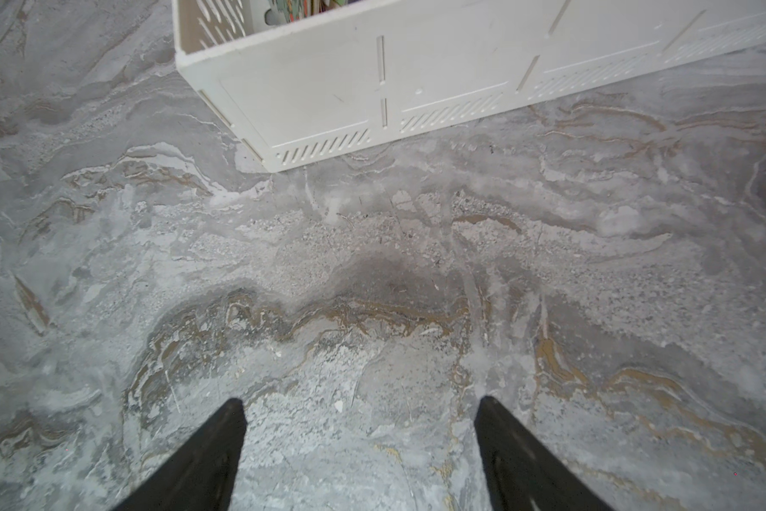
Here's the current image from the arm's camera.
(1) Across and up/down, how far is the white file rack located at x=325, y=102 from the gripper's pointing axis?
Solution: It's 2.1 centimetres left and 8.6 centimetres up.
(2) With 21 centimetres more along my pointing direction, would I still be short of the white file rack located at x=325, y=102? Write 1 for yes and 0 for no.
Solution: 0
